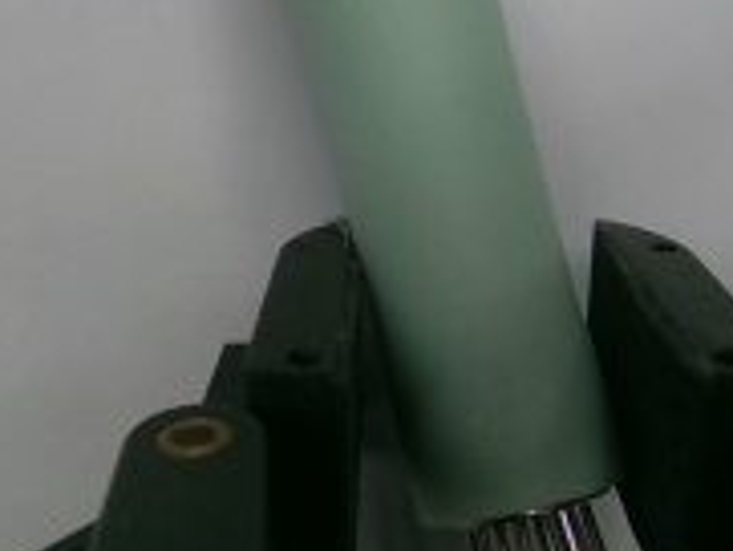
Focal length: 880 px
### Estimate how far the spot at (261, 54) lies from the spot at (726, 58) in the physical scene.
Approximately 6.4 cm.

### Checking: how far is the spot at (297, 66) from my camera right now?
Roughly 11.5 cm from the viewpoint.

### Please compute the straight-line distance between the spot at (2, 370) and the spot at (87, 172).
I get 2.7 cm.

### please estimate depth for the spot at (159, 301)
Estimated at 11.1 cm.

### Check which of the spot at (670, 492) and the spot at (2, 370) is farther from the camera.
Probably the spot at (2, 370).

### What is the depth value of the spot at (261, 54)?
Maybe 11.5 cm.

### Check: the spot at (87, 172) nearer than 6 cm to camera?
no

